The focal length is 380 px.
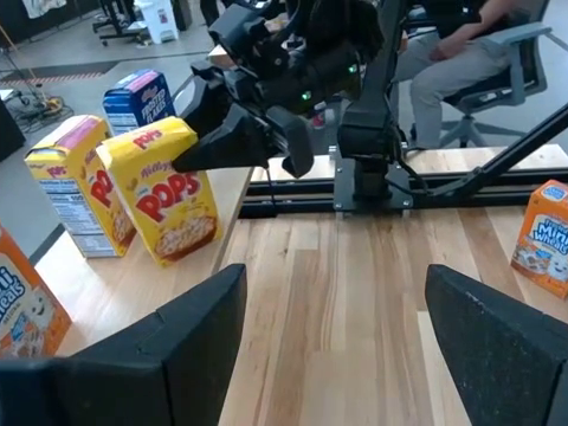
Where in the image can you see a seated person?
(470,47)

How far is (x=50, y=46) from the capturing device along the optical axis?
5.427 metres

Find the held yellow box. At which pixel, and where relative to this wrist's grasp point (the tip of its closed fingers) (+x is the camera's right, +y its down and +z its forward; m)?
(168,194), offset (-0.120, -0.037, 0.243)

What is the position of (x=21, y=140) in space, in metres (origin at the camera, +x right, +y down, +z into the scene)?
(-2.187, -0.608, 3.317)

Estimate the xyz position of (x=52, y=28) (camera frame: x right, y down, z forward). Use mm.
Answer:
(-3259, -2599, 5586)

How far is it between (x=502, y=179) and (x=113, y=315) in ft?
1.972

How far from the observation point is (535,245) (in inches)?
17.69

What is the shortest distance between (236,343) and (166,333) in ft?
0.106

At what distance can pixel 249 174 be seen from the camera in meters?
0.501

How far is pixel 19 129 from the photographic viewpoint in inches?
129.72

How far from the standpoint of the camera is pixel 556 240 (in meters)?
0.422

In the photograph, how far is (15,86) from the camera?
153.05 inches

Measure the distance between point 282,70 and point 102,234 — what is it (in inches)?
9.15

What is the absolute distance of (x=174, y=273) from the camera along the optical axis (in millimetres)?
373

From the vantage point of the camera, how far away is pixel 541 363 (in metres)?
0.059

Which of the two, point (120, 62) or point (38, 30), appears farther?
point (38, 30)

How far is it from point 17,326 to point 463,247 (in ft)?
1.705

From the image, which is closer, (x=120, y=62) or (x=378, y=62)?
(x=378, y=62)

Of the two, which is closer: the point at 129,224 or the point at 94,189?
the point at 94,189
